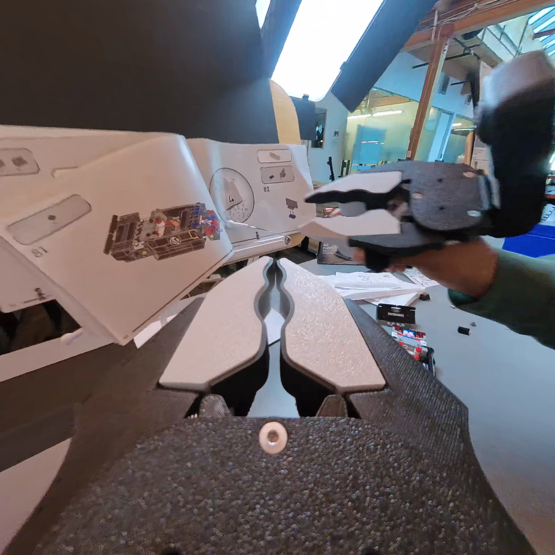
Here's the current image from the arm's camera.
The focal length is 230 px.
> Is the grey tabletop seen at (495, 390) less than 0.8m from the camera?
Yep.
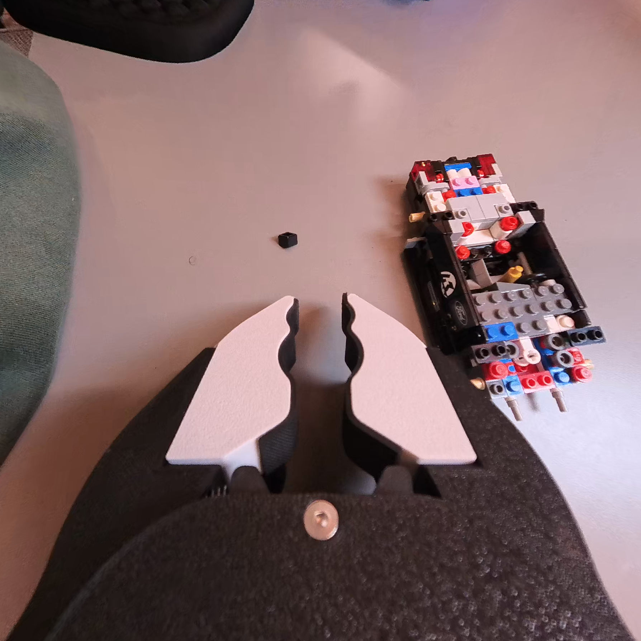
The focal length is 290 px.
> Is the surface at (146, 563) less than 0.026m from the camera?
Nope.
